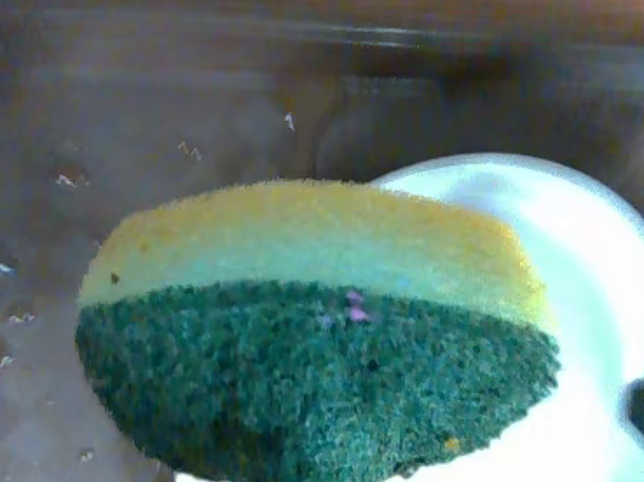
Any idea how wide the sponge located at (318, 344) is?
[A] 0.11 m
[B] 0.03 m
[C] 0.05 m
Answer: C
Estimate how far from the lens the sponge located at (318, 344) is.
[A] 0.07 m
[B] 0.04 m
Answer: A
